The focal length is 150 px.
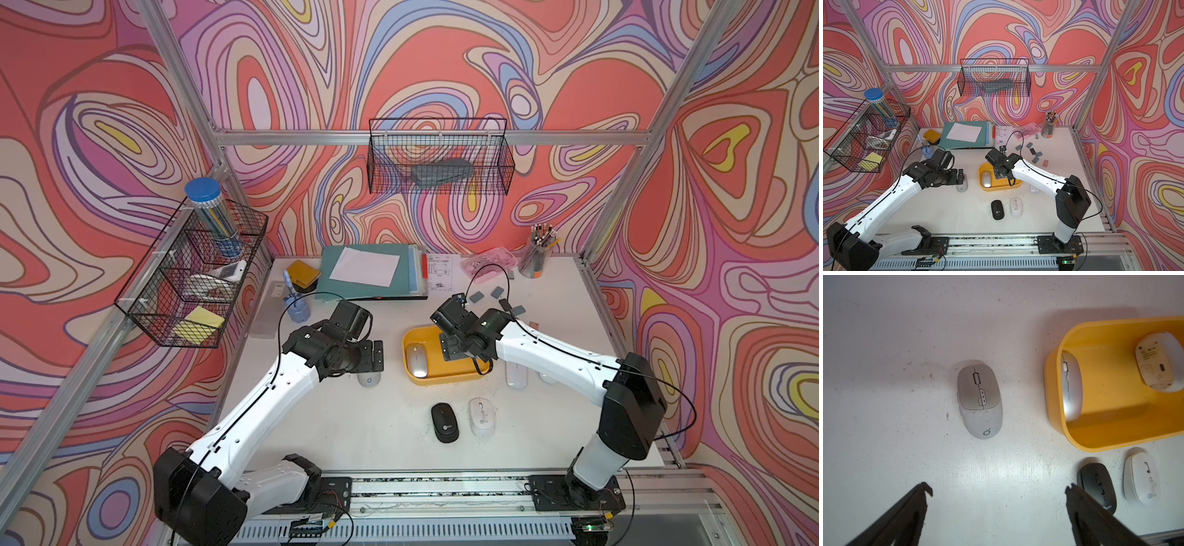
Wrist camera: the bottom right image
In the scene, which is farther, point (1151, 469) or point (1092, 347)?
point (1151, 469)

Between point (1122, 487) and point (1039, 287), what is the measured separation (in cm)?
38.1

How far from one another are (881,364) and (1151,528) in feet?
1.901

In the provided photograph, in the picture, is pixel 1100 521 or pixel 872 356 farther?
pixel 872 356

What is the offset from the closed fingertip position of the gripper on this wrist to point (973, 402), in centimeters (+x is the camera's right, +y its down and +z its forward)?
(-3.8, -6.0, 11.4)

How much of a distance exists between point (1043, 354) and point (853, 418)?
1.016 ft

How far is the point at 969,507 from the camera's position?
253mm

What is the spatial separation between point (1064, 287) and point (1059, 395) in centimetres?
18.7

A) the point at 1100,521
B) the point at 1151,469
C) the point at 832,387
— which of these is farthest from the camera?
the point at 1151,469

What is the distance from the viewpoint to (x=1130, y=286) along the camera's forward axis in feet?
0.925

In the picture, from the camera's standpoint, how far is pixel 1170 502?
33.7 centimetres

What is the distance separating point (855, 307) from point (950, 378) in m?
0.160

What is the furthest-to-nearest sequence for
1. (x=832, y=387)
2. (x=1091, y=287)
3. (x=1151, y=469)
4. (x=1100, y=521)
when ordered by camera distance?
(x=1151, y=469) > (x=1091, y=287) > (x=832, y=387) > (x=1100, y=521)

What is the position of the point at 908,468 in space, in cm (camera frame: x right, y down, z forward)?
(-14.8, 8.5, 23.0)

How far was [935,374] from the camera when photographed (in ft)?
0.753

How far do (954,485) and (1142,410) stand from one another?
14.64 inches

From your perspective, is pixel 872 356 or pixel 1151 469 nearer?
pixel 872 356

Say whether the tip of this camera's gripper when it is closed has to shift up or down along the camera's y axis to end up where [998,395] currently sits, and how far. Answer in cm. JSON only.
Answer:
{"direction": "up", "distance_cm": 6.9}

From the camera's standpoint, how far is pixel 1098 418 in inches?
11.42

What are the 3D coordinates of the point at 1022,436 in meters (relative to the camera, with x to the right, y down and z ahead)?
(0.032, 0.041, 0.264)

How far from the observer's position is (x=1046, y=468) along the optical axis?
27.6 centimetres

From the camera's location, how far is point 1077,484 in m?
0.290

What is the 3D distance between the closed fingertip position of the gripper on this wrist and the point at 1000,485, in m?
0.180

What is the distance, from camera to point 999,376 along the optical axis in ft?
0.818

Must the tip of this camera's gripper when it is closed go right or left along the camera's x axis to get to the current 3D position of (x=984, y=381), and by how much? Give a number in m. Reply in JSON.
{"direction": "left", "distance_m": 0.023}

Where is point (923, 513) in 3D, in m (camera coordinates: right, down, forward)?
(-0.049, 0.059, 0.091)

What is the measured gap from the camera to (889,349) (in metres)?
0.215
